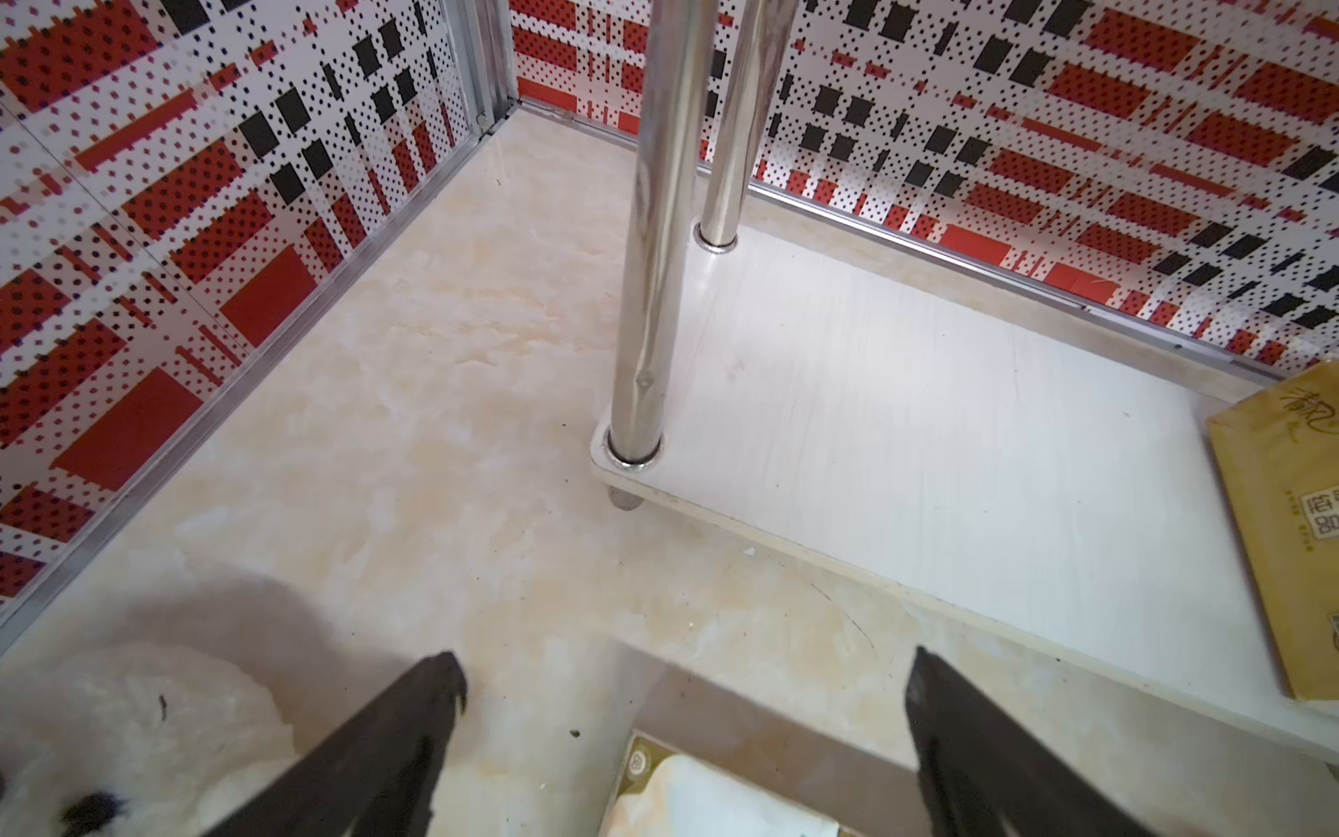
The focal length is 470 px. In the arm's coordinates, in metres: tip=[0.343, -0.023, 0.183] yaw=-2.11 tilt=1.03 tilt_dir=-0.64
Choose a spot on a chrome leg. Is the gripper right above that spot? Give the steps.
Chrome leg: at (764, 27)
Going straight down, the gripper lands at: (620, 705)
Offset right in the picture: about 0.038 m
Offset up in the picture: about 0.248 m
Picture right, in the arm's axes = (cos(yaw), sin(yaw)) = (cos(-2.11), sin(-2.11)) = (-0.513, -0.858)
Picture up, in the arm's axes = (-sin(yaw), cos(yaw)) = (0.858, -0.513)
Move = offset right * picture right + offset up * picture up = 0.038 * (-0.513, -0.858) + 0.248 * (0.858, -0.513) = (0.193, -0.160) m
Target = tip + move = (0.343, -0.023) + (0.193, -0.160) = (0.536, -0.183) m
Length of the move = sqrt(0.193^2 + (-0.160)^2) = 0.251 m
Lined up (within 0.02 m)? 0.251 >= 0.02, so no
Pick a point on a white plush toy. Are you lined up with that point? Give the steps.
White plush toy: at (146, 736)
Going straight down, the gripper lands at: (620, 705)
Offset right in the picture: about -0.165 m
Offset up in the picture: about -0.010 m
Picture right, in the arm's axes = (cos(yaw), sin(yaw)) = (cos(-2.11), sin(-2.11)) = (-0.513, -0.858)
Picture up, in the arm's axes = (-sin(yaw), cos(yaw)) = (0.858, -0.513)
Move = offset right * picture right + offset up * picture up = -0.165 * (-0.513, -0.858) + (-0.010) * (0.858, -0.513) = (0.076, 0.147) m
Target = tip + move = (0.343, -0.023) + (0.076, 0.147) = (0.419, 0.124) m
Length of the move = sqrt(0.076^2 + 0.147^2) = 0.165 m
Lined up (within 0.02 m)? 0.165 >= 0.02, so no
